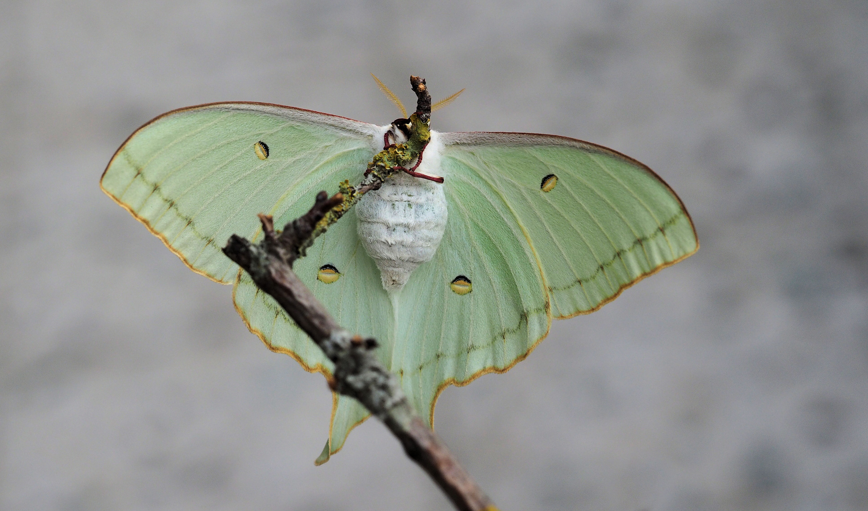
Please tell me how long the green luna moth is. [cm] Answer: 10.3
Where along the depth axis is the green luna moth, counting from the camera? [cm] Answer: 15.1
